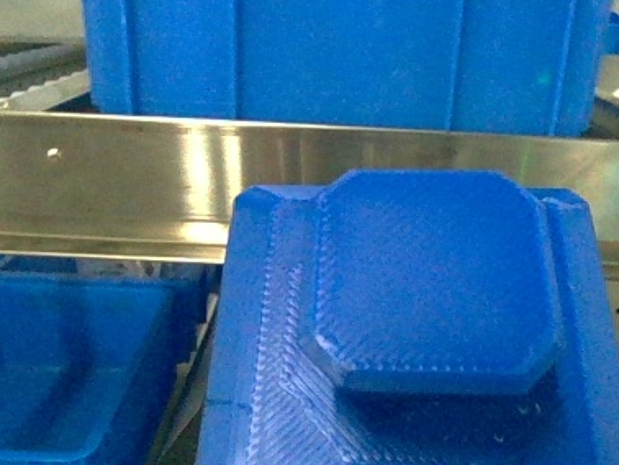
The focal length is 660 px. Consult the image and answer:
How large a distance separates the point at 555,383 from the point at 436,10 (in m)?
0.36

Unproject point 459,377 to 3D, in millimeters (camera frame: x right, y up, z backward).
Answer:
(13, -13, -56)

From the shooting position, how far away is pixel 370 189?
0.240 feet

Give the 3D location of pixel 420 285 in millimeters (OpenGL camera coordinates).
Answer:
(11, -5, -63)

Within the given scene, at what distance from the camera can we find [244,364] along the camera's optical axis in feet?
0.22

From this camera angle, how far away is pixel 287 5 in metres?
0.40

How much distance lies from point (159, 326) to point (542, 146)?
28.23 inches

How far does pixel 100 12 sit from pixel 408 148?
0.20 meters

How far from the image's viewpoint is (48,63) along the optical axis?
37.99 inches

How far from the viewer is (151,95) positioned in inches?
16.90

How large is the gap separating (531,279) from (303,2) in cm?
36.4

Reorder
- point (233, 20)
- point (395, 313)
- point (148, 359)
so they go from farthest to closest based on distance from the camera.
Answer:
point (148, 359) → point (233, 20) → point (395, 313)

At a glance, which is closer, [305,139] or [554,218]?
[554,218]

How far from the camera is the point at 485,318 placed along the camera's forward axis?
0.197 ft

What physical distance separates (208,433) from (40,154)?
407 mm

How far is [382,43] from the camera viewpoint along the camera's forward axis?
403 millimetres

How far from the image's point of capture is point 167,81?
16.71 inches

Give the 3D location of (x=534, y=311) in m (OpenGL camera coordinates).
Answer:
(0.021, -0.007, -0.061)

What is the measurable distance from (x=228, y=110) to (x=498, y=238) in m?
0.38

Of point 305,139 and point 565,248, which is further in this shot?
point 305,139

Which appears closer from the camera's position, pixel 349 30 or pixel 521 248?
pixel 521 248

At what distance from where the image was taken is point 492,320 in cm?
6.0

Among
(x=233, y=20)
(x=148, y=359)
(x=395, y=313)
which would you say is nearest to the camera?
(x=395, y=313)
